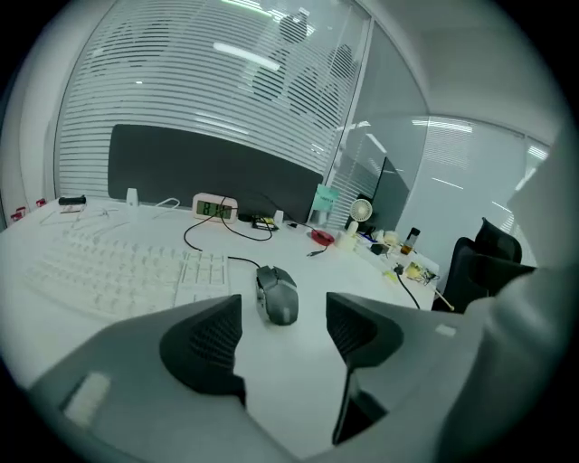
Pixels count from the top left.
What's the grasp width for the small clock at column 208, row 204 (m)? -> about 0.075 m
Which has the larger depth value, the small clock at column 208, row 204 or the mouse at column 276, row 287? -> the small clock
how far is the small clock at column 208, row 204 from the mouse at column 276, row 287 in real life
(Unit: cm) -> about 32.6 cm
